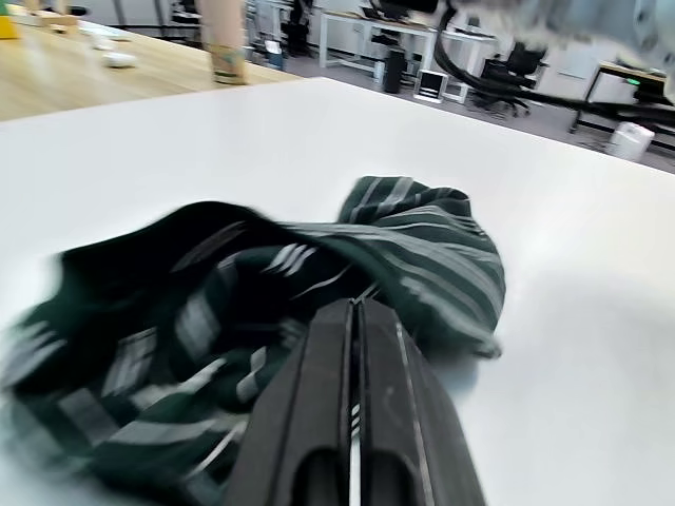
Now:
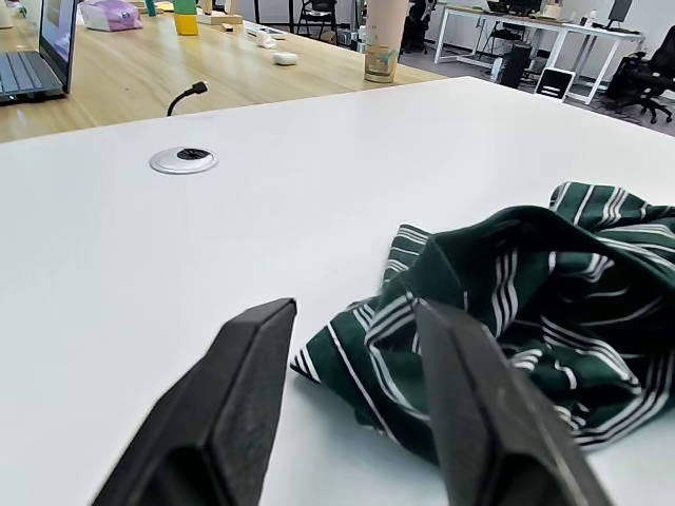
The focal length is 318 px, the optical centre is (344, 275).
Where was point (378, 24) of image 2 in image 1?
[214, 23]
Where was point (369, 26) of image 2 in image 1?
[206, 26]
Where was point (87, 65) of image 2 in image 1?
out of view
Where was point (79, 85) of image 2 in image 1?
out of view
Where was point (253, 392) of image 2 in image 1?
on the gripper
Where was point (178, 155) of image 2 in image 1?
out of view
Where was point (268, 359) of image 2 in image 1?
on the gripper
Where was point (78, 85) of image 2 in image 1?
out of view
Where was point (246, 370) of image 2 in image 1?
on the gripper
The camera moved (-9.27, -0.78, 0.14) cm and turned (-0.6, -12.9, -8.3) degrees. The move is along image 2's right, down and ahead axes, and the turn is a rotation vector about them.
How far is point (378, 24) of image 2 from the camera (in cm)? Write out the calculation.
In image 1: (214, 23)
Lens distortion: small
Corrected for the turn = (214, 23) rotated by (0.6, 12.9, 8.3) degrees = (326, 20)
Parallax in x = 326 - 378 = -52 px
Pixels from centre = 326 - 344 = -18 px
Depth = (focal length × move right - pixels from centre × move ahead) / parallax = (318 × (-9.27) - (-18) × 0.14) / (-52) = (-2947.86 - (-2.52)) / (-52) = -2945.34 / (-52) = 56.6 cm
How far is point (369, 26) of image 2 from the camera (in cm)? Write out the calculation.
In image 1: (206, 26)
Lens distortion: small
Corrected for the turn = (206, 26) rotated by (0.6, 12.9, 8.3) degrees = (319, 23)
Parallax in x = 319 - 369 = -50 px
Pixels from centre = 319 - 344 = -25 px
Depth = (focal length × move right - pixels from centre × move ahead) / parallax = (318 × (-9.27) - (-25) × 0.14) / (-50) = (-2947.86 - (-3.5)) / (-50) = -2944.36 / (-50) = 58.9 cm
